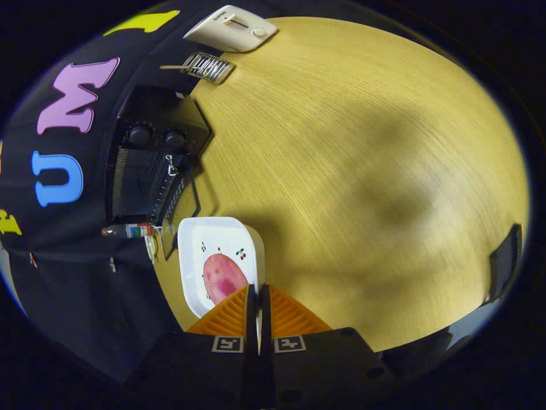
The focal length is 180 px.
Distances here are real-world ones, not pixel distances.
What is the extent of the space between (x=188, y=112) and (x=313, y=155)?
0.935 feet

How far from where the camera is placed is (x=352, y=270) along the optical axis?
0.583 ft

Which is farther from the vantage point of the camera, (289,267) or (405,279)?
(289,267)

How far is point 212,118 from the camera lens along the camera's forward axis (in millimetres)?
323

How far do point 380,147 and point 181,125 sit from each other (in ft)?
1.00

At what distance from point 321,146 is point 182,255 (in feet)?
0.84

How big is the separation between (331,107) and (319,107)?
0.02 meters

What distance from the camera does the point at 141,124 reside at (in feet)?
0.69

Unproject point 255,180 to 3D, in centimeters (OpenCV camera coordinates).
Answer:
(-2.5, -4.0, 26.4)

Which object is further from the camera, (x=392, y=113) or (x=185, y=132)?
(x=185, y=132)

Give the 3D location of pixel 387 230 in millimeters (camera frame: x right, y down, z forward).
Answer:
(117, 29, 157)

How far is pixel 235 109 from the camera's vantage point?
0.29 m

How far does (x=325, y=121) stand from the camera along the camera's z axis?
197mm

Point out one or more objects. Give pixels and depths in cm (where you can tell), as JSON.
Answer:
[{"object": "food", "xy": [222, 276]}, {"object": "tabletop", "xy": [347, 171], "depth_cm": 18.4}, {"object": "oven", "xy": [148, 165]}, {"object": "white plate", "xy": [191, 239]}]

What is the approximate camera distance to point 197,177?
0.35m

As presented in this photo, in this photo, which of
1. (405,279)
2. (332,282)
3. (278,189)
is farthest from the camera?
(278,189)

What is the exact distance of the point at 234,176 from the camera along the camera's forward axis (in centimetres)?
29.1

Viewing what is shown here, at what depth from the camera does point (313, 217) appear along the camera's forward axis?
0.21 m
